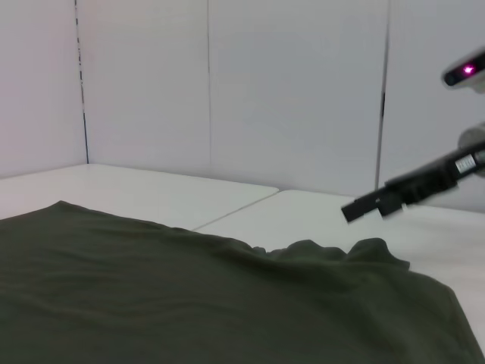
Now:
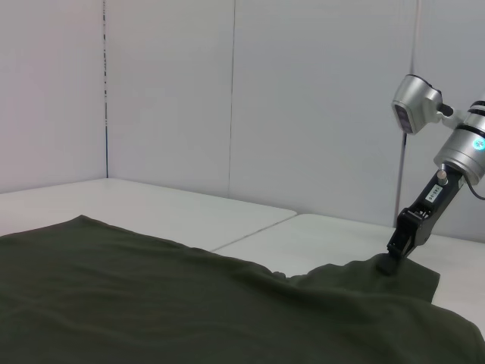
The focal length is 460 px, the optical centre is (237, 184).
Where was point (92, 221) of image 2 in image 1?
[71, 206]
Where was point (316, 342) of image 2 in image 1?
[294, 312]
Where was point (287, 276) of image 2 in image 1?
[267, 251]
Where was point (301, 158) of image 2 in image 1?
[282, 134]
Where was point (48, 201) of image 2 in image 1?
[28, 188]
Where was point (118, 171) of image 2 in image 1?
[99, 156]
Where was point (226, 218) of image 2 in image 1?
[208, 198]
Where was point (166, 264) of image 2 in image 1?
[146, 245]
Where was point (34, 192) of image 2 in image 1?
[13, 180]
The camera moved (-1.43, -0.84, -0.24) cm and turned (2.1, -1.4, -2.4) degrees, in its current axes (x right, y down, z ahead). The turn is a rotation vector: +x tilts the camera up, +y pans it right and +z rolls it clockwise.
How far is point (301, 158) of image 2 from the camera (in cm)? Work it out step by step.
In image 1: (282, 134)
Lens distortion: small
Corrected for the turn = (282, 134) rotated by (-2.1, 1.4, 2.4) degrees = (295, 153)
Parallax in x = 295 - 301 = -6 px, too small to triangulate
Depth ≈ 91.6 cm
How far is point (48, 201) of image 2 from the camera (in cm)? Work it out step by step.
In image 1: (28, 188)
Lens distortion: small
Corrected for the turn = (28, 188) rotated by (-2.1, 1.4, 2.4) degrees = (41, 196)
Parallax in x = 41 - 48 = -7 px, too small to triangulate
Depth ≈ 93.9 cm
